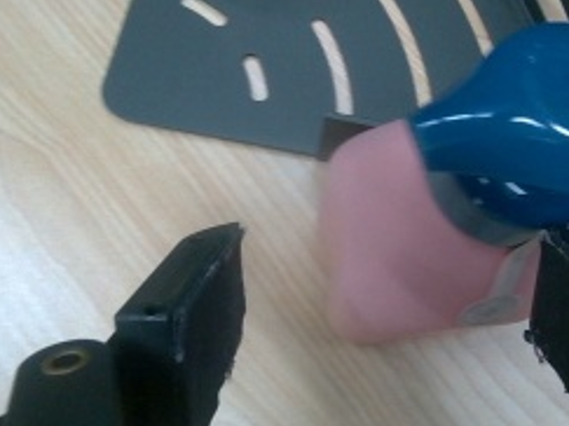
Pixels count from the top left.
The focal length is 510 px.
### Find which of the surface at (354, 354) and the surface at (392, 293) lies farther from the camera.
surface at (354, 354)

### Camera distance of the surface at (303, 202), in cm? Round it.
23

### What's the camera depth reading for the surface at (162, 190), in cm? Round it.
23

